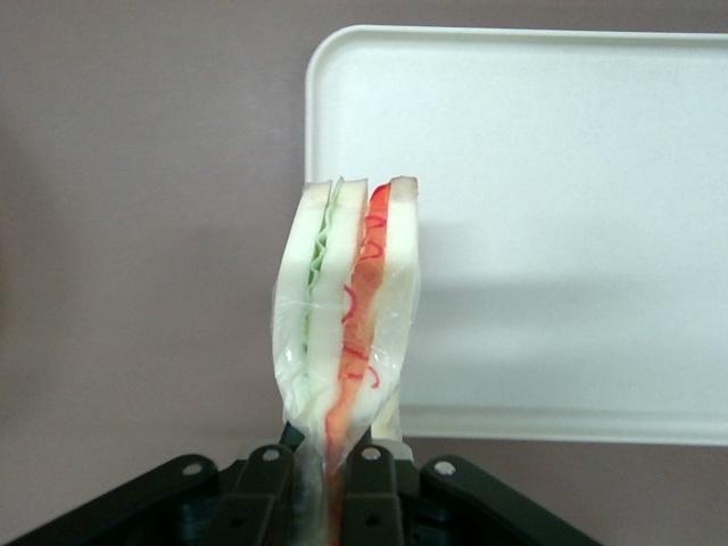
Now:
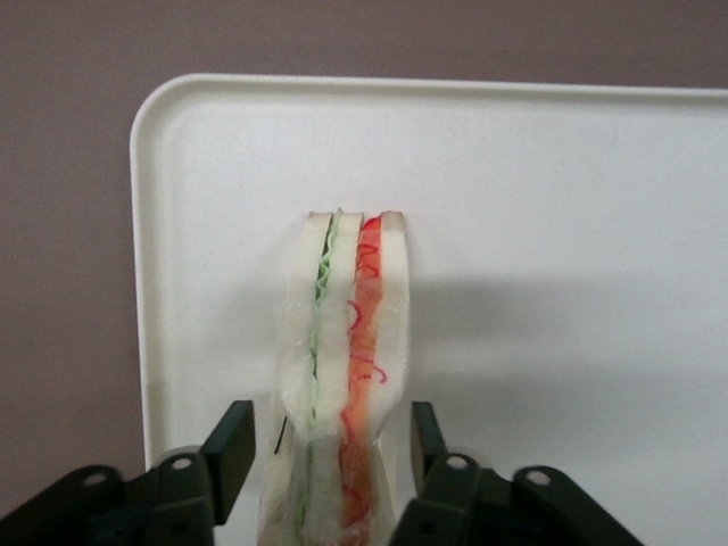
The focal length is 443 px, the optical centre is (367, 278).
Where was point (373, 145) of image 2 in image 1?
[485, 82]
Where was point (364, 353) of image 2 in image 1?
moved
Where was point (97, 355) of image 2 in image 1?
[267, 244]
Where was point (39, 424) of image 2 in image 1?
[222, 296]
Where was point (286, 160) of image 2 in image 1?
[418, 94]
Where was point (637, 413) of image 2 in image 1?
[681, 300]
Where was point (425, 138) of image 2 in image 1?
[525, 77]
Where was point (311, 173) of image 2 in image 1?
[436, 104]
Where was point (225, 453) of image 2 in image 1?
on the gripper
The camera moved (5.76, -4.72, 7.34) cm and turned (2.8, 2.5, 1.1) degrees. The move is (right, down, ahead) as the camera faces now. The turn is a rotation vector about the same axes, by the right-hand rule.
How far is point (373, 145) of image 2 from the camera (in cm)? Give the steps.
Same point in image 1: (485, 82)
Lens distortion: small
Without the rotation = (485, 82) rotated by (-2.8, -2.5, -1.1) degrees = (459, 107)
Parallax in x = 459 - 373 = 86 px
Pixels from centre = 459 - 367 = 92 px
Depth = (focal length · move right - pixels from centre · move ahead) / parallax = (443 · 5.76 - 92 · 7.34) / 86 = (2551.68 - 675.28) / 86 = 1876.4 / 86 = 21.8 cm
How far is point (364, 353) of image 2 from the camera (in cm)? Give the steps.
Same point in image 1: it moved, so can't triangulate
Depth ≈ 15.5 cm
